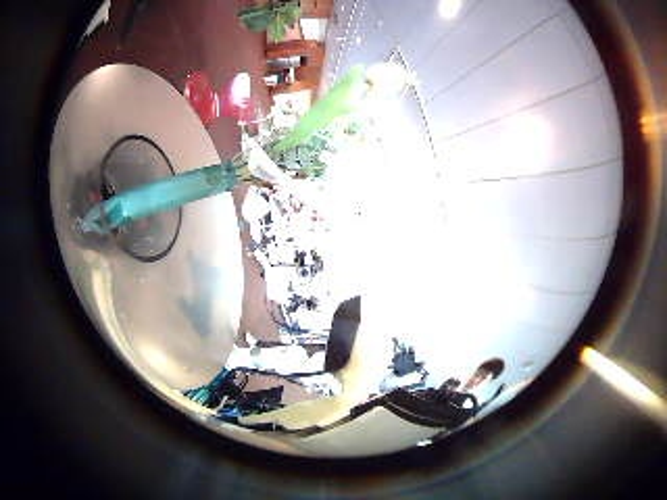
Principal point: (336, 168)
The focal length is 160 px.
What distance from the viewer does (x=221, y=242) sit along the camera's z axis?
518 millimetres

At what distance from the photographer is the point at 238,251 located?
623 mm

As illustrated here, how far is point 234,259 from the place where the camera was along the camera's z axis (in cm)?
56.3

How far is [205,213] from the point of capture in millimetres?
463

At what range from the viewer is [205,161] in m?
0.517

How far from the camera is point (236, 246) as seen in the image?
618mm
